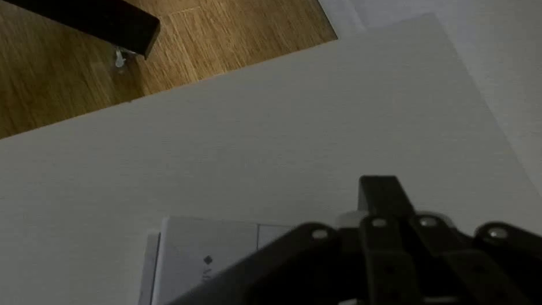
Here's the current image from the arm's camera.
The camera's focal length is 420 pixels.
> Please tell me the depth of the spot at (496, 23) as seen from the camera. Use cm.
60.5cm.
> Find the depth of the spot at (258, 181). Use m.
0.195m.
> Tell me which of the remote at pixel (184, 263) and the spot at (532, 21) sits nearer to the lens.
The remote at pixel (184, 263).
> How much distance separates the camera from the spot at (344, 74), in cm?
22.0cm.
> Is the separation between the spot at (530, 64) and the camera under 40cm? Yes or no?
No.
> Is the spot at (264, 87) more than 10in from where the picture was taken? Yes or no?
No.
